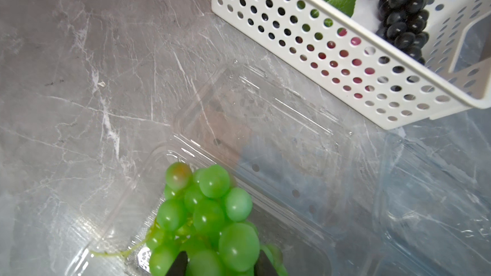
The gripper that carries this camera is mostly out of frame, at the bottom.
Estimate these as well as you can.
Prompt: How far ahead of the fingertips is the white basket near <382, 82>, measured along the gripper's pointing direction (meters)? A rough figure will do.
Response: 0.14 meters

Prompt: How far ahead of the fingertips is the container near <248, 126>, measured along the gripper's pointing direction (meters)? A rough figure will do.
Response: 0.15 meters

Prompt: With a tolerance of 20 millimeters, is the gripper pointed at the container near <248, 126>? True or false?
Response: False

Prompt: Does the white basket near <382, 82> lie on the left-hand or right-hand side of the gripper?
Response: Right

